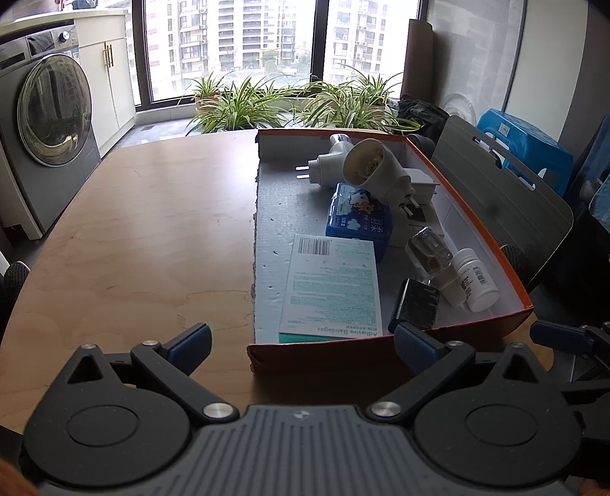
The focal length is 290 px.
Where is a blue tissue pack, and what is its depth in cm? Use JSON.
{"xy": [360, 217], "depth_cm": 25.4}
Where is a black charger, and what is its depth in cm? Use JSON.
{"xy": [415, 305], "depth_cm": 20.3}
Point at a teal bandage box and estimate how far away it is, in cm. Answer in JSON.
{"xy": [331, 286], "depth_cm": 19.9}
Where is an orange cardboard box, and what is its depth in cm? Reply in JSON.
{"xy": [324, 356], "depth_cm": 16.9}
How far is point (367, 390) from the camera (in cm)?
17.8
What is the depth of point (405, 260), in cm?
26.3
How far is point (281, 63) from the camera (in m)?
1.530
